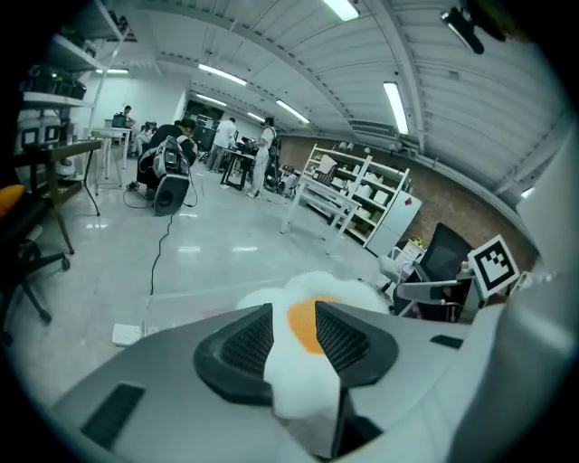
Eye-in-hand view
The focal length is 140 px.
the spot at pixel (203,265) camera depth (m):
0.84
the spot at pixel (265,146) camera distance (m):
2.35
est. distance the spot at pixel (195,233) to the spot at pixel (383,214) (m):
3.22
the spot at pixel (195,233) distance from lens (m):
1.07
